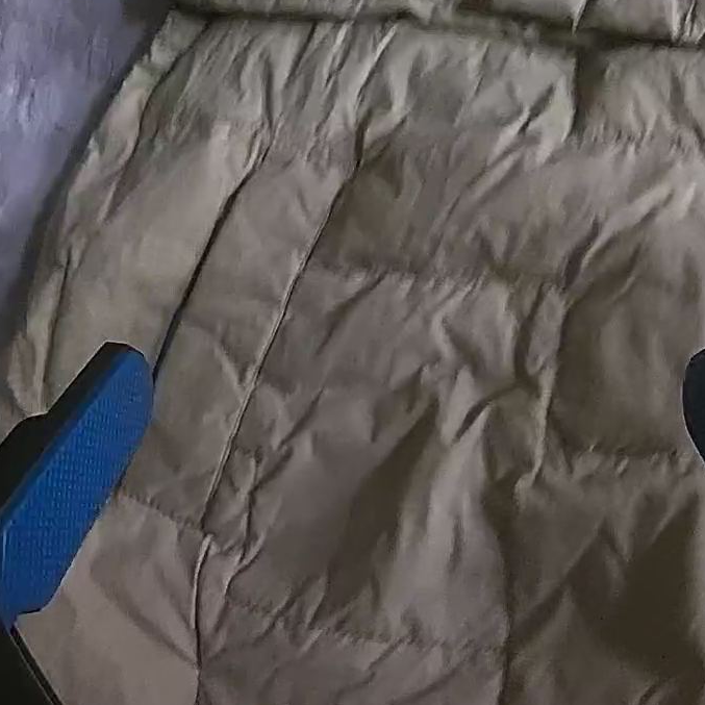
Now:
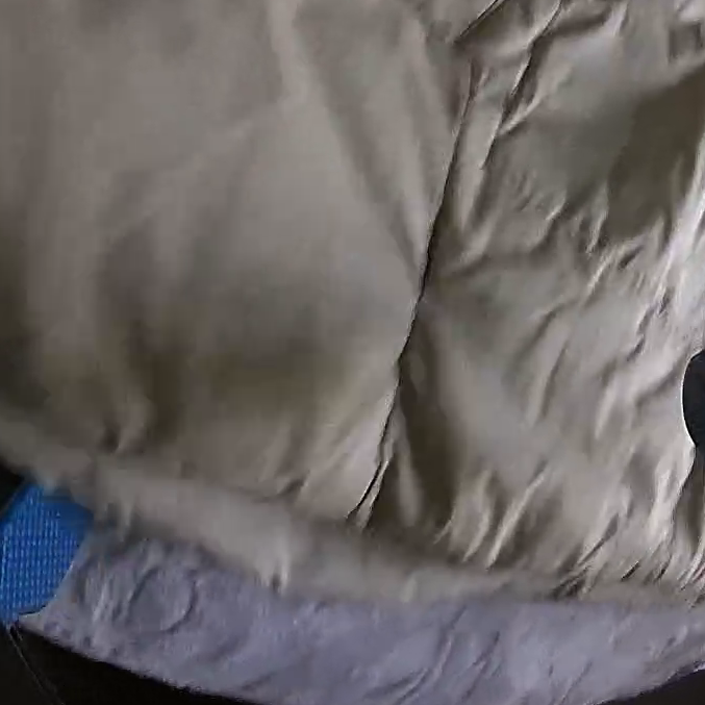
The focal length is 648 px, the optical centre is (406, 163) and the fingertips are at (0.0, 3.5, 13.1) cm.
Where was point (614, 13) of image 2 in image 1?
[302, 441]
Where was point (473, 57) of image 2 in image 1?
[210, 528]
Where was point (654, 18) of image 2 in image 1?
[352, 412]
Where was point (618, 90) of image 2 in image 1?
[321, 497]
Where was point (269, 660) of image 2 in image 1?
out of view
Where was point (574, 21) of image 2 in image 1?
[267, 472]
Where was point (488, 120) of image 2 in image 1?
[228, 565]
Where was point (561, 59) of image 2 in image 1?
[269, 502]
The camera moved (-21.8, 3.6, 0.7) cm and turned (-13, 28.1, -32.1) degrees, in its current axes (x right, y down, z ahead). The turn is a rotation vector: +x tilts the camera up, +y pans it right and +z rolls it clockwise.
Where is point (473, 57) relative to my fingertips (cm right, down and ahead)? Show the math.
Same point in image 1: (210, 528)
Lens distortion: too large to triangulate
Depth by eye ≈ 12.3 cm
Right of the camera = (x - centre x) × depth / focal length = (473 - 406) × 12.3 / 648 = 1.3 cm
Down from the camera = (y - centre y) × depth / focal length = (57 - 163) × 12.3 / 648 = -2.0 cm
Offset = (right, down, depth) - fingertips = (1.3, -2.0, 12.3) - (0.0, 3.5, 13.1) = (1.3, -5.5, -0.8) cm
Would closing now pinch that exact spot? no
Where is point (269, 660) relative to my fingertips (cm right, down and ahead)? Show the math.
Same point in image 1: out of view, so can't triangulate
Depth by eye ≈ 11.8 cm
Right of the camera ≈ -3.3 cm
Down from the camera ≈ 11.8 cm
Offset = (right, down, depth) - fingertips = (-3.3, 11.8, 11.8) - (0.0, 3.5, 13.1) = (-3.3, 8.3, -1.3) cm
Would closing now pinch that exact spot? no
